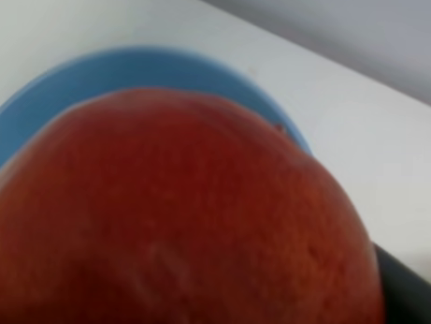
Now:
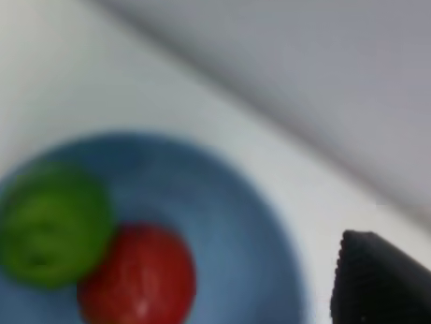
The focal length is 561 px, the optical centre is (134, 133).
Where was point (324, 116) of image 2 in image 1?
[322, 23]
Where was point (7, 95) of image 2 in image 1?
[13, 50]
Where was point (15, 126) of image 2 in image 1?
[23, 79]
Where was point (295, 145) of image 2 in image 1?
[296, 57]
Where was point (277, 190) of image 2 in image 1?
[281, 102]
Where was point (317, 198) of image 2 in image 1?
[322, 104]
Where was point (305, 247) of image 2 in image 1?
[313, 152]
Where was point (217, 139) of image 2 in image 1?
[217, 62]
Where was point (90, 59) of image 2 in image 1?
[87, 5]
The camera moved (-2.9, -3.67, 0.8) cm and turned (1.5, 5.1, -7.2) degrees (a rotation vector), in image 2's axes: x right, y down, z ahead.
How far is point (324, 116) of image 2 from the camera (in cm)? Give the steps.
In image 1: (322, 23)
Lens distortion: small
With the camera's turn undone = (322, 23) rotated by (-1.5, -5.1, 7.2) degrees = (278, 61)
Disparity in y = 61 − 116 = -55 px
Pixels from centre = 61 − 133 = -72 px
Depth = (focal length × move down − pixels from centre × move ahead) ÷ disparity = (561 × (-3.67) − (-72) × 0.8) ÷ (-55) = (-2058.87 − (-57.6)) ÷ (-55) = -2001.27 ÷ (-55) = 36.4 cm
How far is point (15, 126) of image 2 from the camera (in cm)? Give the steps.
In image 1: (23, 79)
Lens distortion: small
With the camera's turn undone = (23, 79) rotated by (-1.5, -5.1, 7.2) degrees = (-23, 76)
Disparity in y = 76 − 126 = -50 px
Pixels from centre = 76 − 133 = -57 px
Depth = (focal length × move down − pixels from centre × move ahead) ÷ disparity = (561 × (-3.67) − (-57) × 0.8) ÷ (-50) = (-2058.87 − (-45.6)) ÷ (-50) = -2013.27 ÷ (-50) = 40.3 cm
